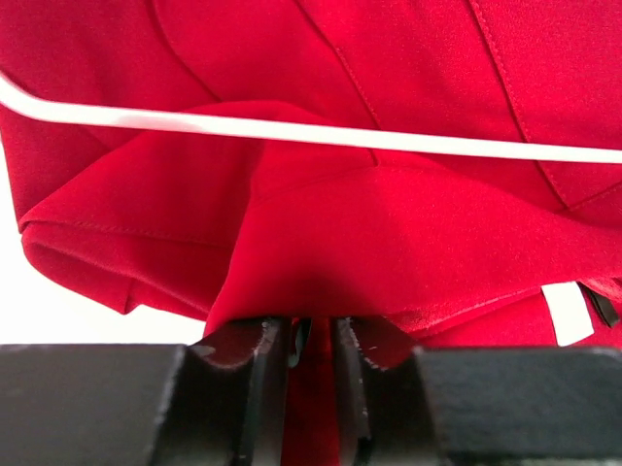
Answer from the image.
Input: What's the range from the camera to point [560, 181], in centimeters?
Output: The camera is 14.7 centimeters from point [560, 181].
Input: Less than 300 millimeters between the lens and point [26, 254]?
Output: Yes
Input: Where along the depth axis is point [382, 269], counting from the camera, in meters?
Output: Looks like 0.121 meters.
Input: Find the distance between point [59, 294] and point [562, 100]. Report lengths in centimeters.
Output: My estimate is 22.2 centimeters.
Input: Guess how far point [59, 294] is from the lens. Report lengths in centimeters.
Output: Somewhere near 16.8 centimeters.
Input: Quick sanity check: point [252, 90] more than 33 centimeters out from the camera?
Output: No
